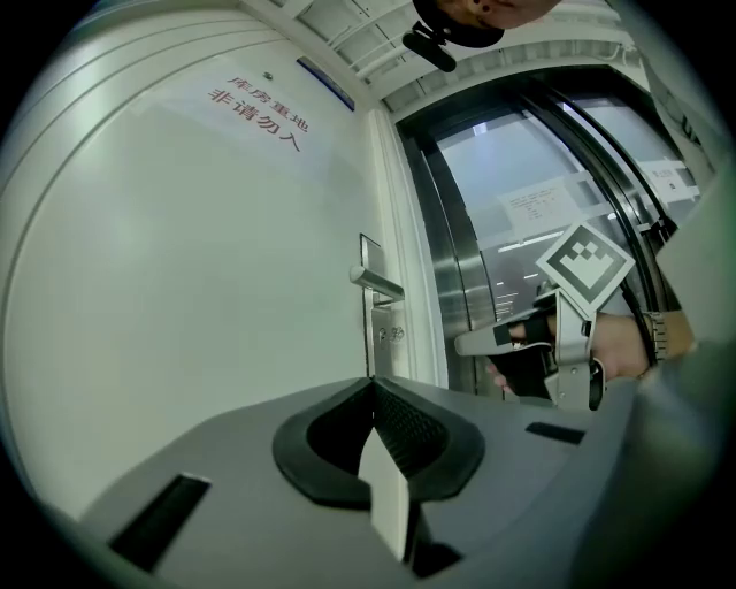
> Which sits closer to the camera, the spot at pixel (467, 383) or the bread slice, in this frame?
no bread slice visible
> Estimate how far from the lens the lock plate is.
31 centimeters
